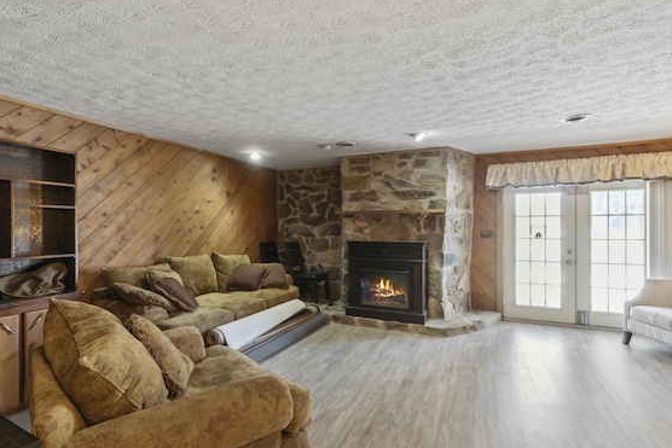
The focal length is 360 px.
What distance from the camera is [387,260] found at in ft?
16.1

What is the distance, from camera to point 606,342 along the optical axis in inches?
164

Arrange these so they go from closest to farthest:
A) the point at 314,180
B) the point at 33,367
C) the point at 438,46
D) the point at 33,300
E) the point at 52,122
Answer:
the point at 33,367
the point at 438,46
the point at 33,300
the point at 52,122
the point at 314,180

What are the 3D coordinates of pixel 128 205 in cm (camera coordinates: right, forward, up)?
(-226, 386, 19)

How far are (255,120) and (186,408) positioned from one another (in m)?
2.74

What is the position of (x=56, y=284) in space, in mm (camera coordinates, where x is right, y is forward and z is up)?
(-2374, 2976, -514)

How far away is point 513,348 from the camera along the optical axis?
3.97 meters

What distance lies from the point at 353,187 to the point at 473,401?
10.5ft

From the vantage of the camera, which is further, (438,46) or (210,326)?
(210,326)

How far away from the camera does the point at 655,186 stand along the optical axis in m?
4.46

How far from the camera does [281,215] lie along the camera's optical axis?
21.1ft

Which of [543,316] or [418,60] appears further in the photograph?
[543,316]

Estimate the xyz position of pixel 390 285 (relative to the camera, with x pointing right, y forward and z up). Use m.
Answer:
(0.75, 4.93, -0.85)

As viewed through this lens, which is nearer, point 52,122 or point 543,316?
point 52,122

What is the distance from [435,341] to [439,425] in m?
1.91

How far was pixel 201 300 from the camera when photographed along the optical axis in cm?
403

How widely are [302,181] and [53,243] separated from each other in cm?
379

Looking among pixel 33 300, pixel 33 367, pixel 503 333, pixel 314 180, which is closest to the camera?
pixel 33 367

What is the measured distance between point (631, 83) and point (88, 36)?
11.6 feet

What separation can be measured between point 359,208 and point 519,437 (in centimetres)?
337

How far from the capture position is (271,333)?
3885 millimetres

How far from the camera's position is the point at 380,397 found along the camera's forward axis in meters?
2.81

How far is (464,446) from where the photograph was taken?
218cm
